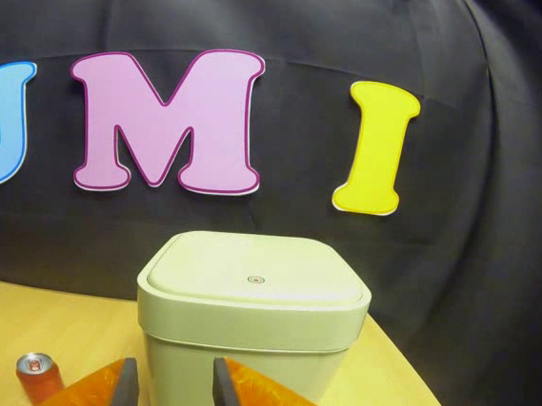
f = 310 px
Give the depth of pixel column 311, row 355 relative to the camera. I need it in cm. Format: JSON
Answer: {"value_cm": 20.8}
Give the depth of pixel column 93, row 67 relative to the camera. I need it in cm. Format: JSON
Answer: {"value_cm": 43.4}
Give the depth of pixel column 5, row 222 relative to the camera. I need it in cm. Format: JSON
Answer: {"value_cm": 49.4}
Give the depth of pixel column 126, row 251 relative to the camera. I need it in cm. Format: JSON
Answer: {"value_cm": 57.3}
